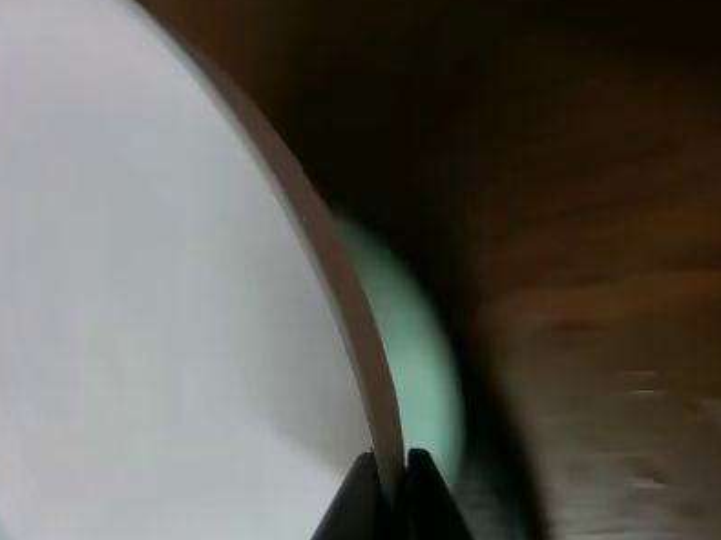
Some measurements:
The real-world distance between the point at (546,150) and the point at (634,369) is approximately 0.10 meters.
The depth of the point at (502,502) is 0.26 meters.
The point at (608,411) lies at roughly 0.25 meters from the camera.
The point at (634,378) has a depth from the camera of 0.24 meters.
Going straight from the point at (608,411) to the point at (634,378) covers 0.02 meters.
In this image, the depth of the point at (398,30) is roughly 0.29 meters.
As the crow flies, the point at (398,30) to the point at (502,502) is 0.23 meters.
The scene depth at the point at (634,369) is 0.24 meters.
